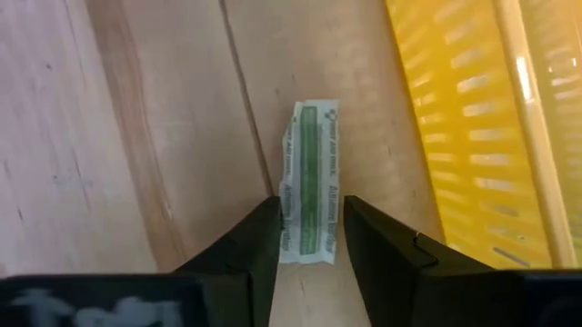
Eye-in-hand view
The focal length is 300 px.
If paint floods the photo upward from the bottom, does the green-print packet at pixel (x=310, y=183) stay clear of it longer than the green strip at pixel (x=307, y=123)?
no

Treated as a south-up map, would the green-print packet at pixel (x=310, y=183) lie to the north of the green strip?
yes

